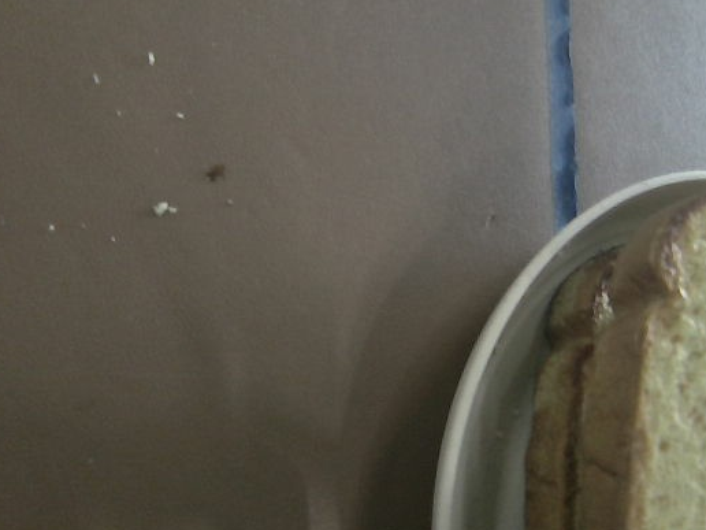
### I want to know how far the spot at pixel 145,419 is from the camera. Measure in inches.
6.1 inches, roughly.

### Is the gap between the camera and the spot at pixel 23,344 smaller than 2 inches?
no

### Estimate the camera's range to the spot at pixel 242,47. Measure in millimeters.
168 millimeters or so.

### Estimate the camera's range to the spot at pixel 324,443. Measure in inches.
Depth: 6.7 inches.

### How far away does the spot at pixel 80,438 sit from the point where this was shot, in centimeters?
I'd say 15.0 centimeters.

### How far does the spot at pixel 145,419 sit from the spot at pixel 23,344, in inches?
They're about 1.3 inches apart.

